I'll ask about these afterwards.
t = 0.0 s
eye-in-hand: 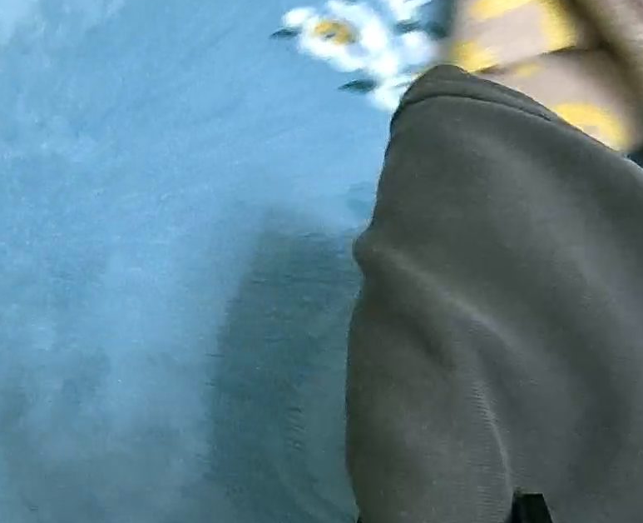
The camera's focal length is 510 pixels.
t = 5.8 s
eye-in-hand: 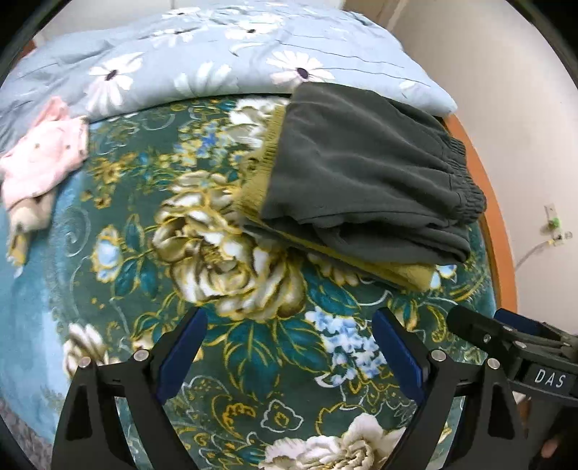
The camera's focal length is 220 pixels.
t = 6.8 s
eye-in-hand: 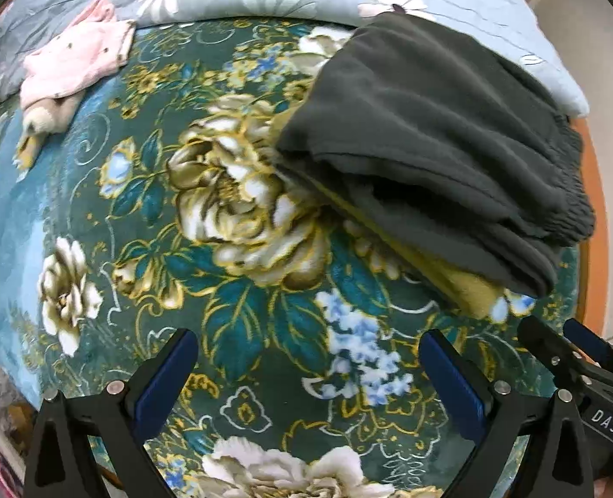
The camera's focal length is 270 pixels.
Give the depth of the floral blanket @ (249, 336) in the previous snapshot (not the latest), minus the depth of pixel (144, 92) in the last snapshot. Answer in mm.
-44
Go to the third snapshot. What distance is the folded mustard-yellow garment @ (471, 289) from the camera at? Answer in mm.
180
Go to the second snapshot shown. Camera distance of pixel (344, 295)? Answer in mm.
286
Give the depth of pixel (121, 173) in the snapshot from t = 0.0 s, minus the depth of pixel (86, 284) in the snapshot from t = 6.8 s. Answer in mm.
-49
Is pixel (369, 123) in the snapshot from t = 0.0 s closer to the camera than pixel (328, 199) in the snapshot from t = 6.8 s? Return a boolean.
True
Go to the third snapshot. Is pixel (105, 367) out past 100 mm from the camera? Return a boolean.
True
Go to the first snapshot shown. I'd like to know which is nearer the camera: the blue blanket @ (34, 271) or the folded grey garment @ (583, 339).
folded grey garment
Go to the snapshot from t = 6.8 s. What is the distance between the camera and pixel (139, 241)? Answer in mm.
262
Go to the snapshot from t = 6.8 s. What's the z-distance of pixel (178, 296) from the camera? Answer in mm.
252
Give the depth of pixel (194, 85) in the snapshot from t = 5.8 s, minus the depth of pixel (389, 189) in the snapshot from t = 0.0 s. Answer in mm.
186
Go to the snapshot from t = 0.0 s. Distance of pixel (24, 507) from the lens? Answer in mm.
180
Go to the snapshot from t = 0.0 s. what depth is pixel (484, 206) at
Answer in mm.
123
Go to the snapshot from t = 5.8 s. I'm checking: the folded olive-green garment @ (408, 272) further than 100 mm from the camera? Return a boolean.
True
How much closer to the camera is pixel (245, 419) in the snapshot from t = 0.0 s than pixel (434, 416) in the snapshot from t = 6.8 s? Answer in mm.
31
